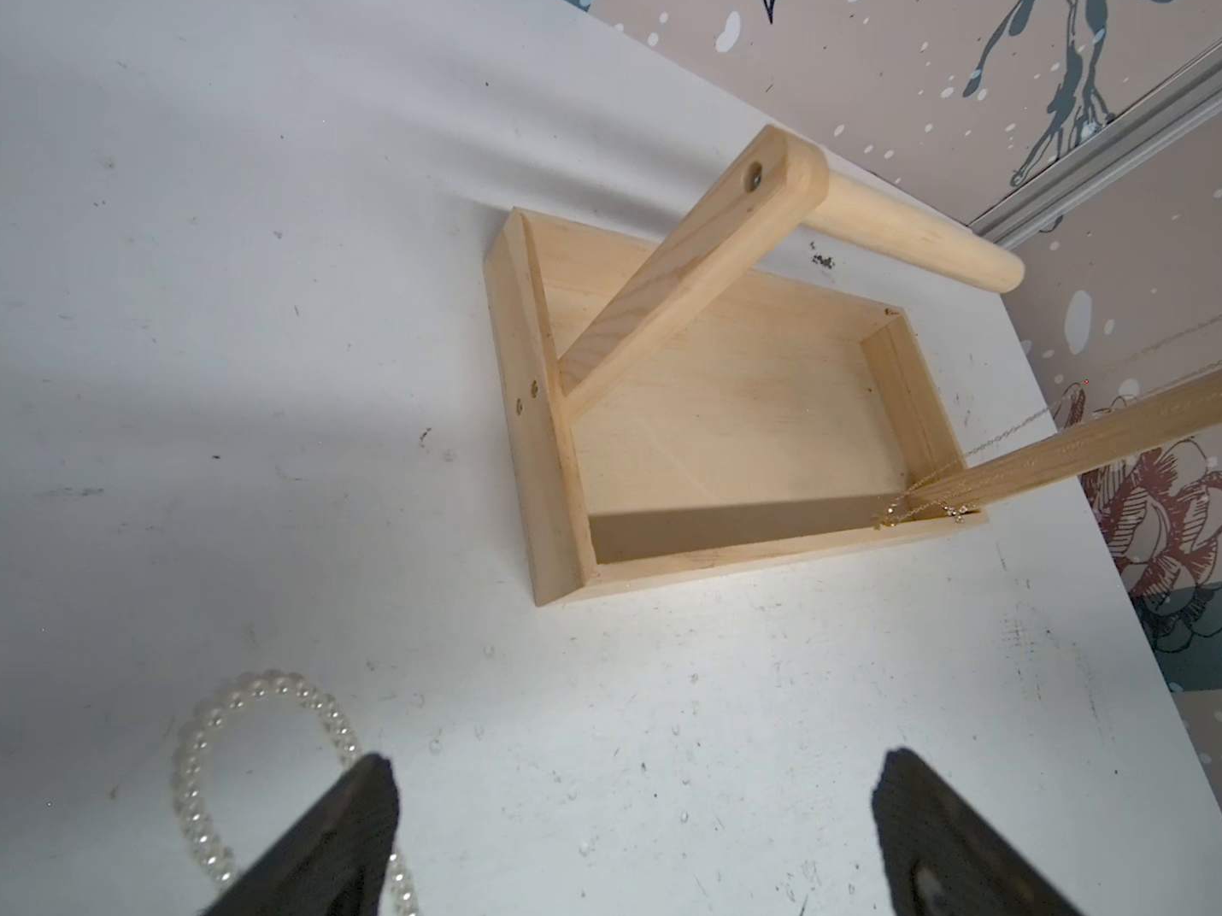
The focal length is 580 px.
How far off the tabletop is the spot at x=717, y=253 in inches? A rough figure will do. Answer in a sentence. It's 5 inches up.
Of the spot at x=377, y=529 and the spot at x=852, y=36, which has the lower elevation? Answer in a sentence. It's the spot at x=377, y=529.
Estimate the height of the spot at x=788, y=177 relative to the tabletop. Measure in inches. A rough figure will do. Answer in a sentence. Its height is 6 inches.
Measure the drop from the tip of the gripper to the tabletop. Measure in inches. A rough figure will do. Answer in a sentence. I'd estimate 5 inches.
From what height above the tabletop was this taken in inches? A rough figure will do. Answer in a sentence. It's 8 inches up.
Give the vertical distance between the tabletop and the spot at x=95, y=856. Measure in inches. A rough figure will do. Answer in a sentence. Its height is 0 inches.
